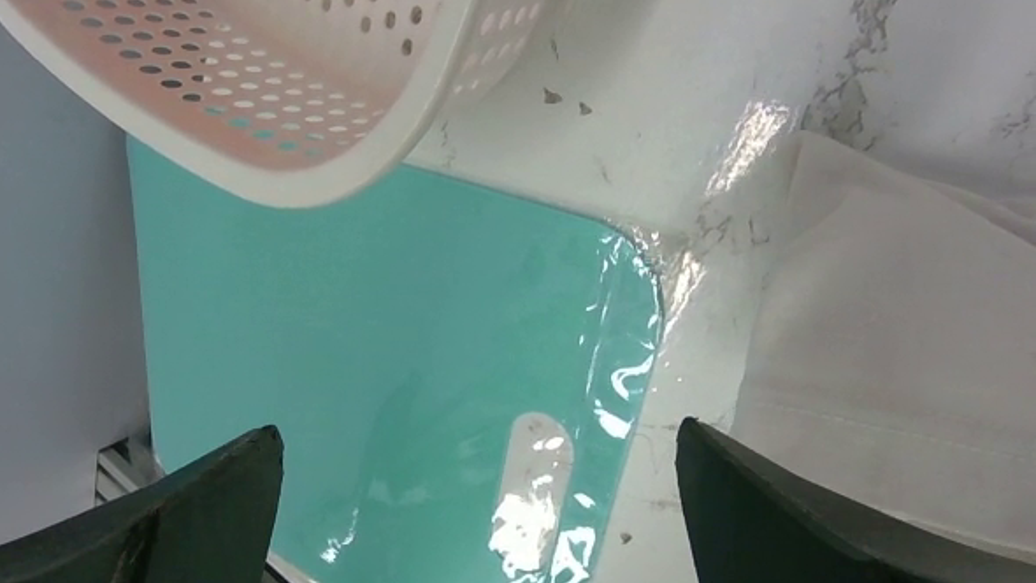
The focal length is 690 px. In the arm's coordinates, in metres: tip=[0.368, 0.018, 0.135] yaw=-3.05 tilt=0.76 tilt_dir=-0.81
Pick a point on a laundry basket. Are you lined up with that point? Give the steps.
Laundry basket: at (285, 64)
Going straight down, the gripper lands at: (650, 319)
Error right in the picture ~ -0.152 m
Error up in the picture ~ 0.092 m
Picture right, in the arm's axes = (cos(yaw), sin(yaw)) = (cos(-3.05), sin(-3.05)) = (-0.996, -0.091)
Picture up, in the arm's axes = (-sin(yaw), cos(yaw)) = (0.091, -0.996)
Move = error right * picture right + error up * picture up = -0.152 * (-0.996, -0.091) + 0.092 * (0.091, -0.996) = (0.160, -0.078) m
Goal = tip + move = (0.368, 0.018) + (0.160, -0.078) = (0.528, -0.060) m
Distance to move = sqrt(0.160**2 + (-0.078)**2) = 0.178 m
Lined up (within 0.02 m)? 0.178 >= 0.02, so no
